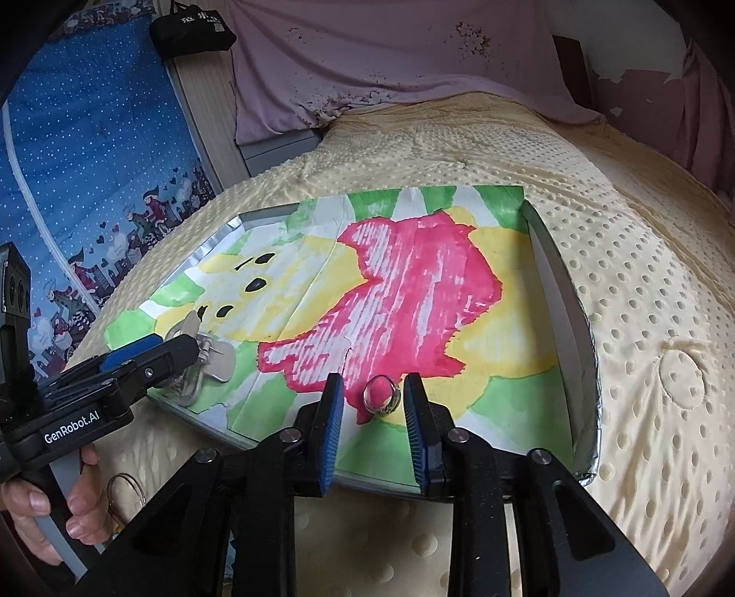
Query: What's the straight distance from the grey tray at (561, 294) over to the clip at (216, 361)?
Result: 23.0 cm
Query: Guess how far the grey tray at (561, 294) is from the lens.
Result: 14.6 cm
Query: Tell me the distance from the camera to the clip at (216, 361).
Result: 17.3 cm
Query: Need depth of point (161, 453) from the camera.
Result: 13.3 cm
